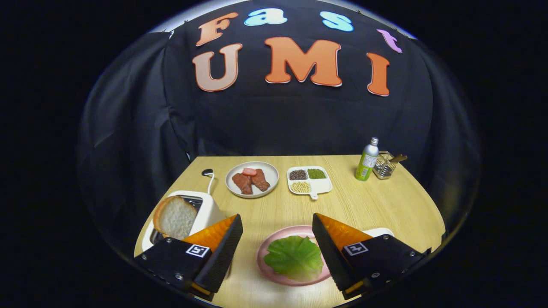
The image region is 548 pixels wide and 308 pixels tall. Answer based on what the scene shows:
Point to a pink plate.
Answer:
[272, 275]

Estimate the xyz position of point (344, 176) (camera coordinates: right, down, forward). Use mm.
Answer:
(277, 80, 535)

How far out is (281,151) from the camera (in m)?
0.796

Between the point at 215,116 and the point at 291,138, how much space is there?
0.458 metres

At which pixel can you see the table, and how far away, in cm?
[376, 205], 36.9 cm

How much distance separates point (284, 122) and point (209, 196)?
0.568 meters

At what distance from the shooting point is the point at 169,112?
0.653m

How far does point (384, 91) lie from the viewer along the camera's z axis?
1.613 feet

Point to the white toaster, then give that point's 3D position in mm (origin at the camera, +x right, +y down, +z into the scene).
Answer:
(205, 209), at (-125, 100, 206)

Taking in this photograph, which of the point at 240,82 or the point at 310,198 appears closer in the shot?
the point at 310,198

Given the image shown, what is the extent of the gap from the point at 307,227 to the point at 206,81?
86.6 cm

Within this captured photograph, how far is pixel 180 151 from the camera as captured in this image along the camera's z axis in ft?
2.675

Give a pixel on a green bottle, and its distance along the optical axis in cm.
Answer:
[367,160], 43.5 cm

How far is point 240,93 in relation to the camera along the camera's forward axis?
0.616m

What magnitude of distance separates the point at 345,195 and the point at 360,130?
0.449m

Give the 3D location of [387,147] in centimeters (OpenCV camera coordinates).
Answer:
(69.8, -8.8, 69.3)

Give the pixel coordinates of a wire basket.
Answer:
(384, 166)

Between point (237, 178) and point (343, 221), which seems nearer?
point (343, 221)

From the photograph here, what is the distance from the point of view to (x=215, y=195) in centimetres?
44.6

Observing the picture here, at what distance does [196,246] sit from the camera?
64 millimetres

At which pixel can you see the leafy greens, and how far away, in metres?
(294,256), 0.246 metres

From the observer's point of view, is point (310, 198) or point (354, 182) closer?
point (310, 198)

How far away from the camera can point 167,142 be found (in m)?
0.707
